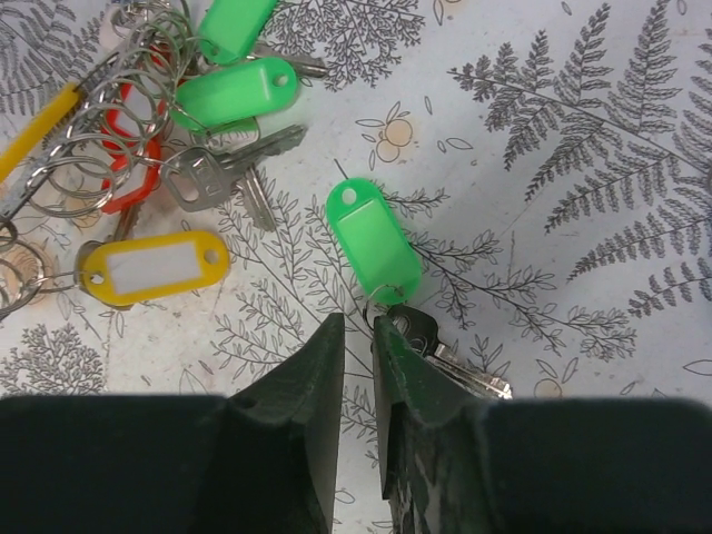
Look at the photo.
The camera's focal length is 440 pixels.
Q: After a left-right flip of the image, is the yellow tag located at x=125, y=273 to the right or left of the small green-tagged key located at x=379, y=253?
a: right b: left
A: a
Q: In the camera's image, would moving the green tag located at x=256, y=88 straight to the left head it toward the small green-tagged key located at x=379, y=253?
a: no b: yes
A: a
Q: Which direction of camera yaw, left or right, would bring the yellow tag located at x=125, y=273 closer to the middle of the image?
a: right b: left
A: b
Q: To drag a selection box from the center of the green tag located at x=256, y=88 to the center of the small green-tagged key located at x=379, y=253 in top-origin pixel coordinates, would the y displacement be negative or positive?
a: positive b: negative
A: a
